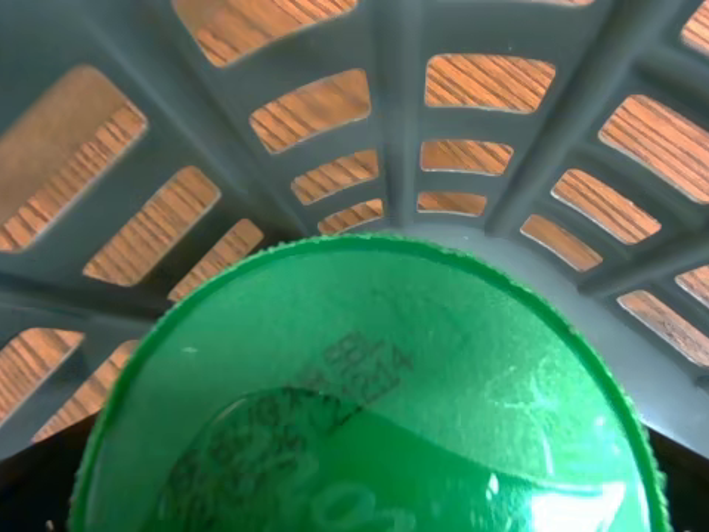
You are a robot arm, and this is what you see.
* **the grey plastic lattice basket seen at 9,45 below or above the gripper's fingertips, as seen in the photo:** above
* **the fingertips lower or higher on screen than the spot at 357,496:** higher
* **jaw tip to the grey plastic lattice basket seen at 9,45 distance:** 8.1 cm
